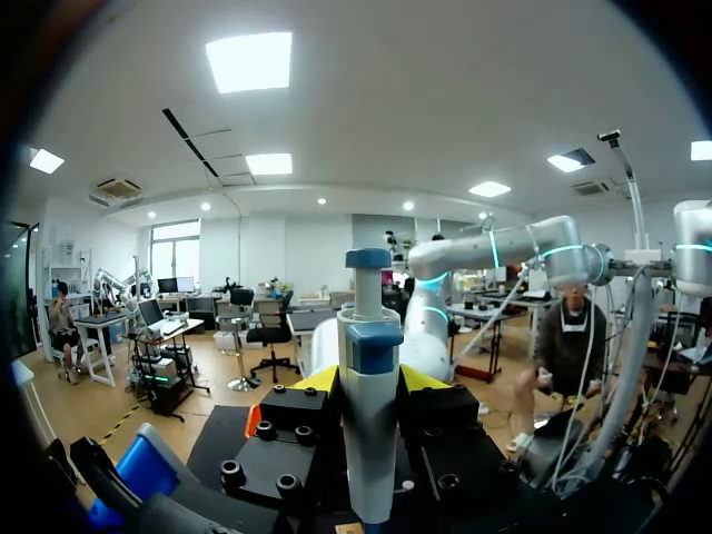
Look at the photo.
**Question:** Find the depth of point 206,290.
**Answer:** about 176.1 in

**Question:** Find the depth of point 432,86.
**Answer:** about 54.9 in

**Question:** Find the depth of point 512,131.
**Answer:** about 72.8 in

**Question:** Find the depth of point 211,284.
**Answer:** about 178.1 in

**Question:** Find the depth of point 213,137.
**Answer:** about 69.5 in

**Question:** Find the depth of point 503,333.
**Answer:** about 147.4 in

